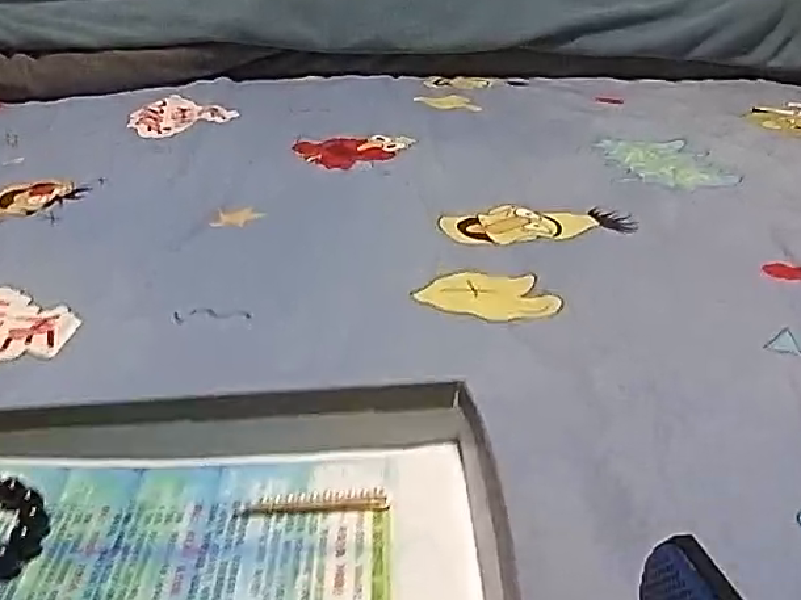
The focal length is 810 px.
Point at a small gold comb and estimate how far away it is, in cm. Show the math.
Position in the image: (359, 496)
Edges: (240, 506), (387, 499)
Size in the image = sqrt((387 - 240)^2 + (506 - 499)^2) = 147 px
Physical size ≈ 6.6 cm
Distance = focal length * physical size / size in the image = 810 * 6.6 / 147 = 36.4 cm
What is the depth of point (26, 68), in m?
1.218
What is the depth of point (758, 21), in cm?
105.7
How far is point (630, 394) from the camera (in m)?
0.406
